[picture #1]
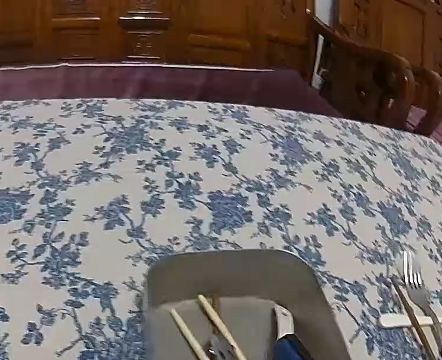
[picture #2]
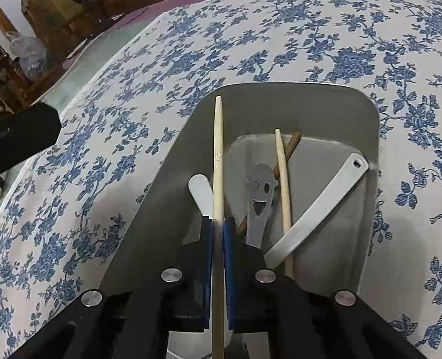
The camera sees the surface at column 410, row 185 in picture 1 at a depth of 529 millimetres.
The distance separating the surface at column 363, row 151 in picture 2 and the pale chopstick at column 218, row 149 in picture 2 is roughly 103 millimetres.
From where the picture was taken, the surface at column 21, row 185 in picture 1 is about 351 millimetres away.
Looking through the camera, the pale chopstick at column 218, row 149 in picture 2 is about 153 millimetres away.
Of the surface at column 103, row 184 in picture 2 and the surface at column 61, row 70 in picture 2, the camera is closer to the surface at column 103, row 184 in picture 2.
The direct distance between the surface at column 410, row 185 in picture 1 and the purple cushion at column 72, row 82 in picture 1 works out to 841 millimetres.
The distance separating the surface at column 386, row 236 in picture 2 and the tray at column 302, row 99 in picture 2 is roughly 107 millimetres.
